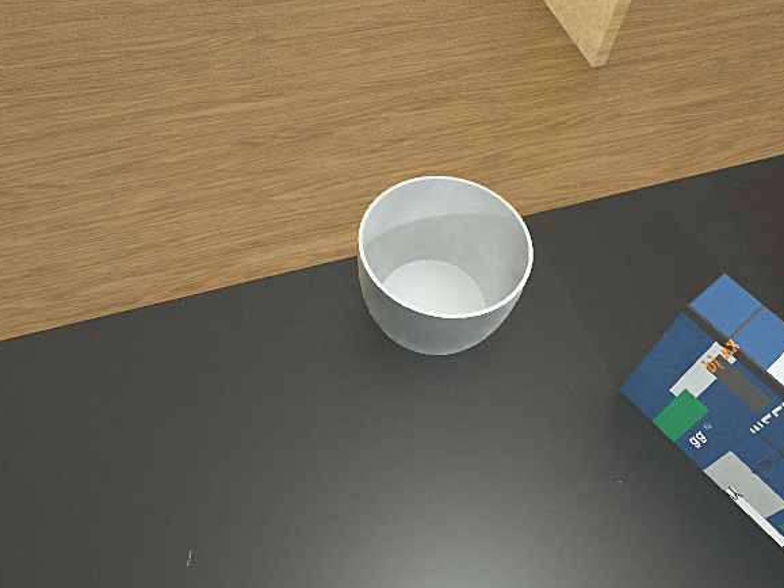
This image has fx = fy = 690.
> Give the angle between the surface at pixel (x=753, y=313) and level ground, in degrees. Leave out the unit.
0
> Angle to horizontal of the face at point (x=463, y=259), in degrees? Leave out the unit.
65
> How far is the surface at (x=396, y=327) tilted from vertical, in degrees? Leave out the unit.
8
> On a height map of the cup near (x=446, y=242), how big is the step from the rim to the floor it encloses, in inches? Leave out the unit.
2.1
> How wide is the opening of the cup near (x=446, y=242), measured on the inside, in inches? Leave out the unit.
3.1
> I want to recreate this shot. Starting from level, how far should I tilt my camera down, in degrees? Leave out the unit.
57
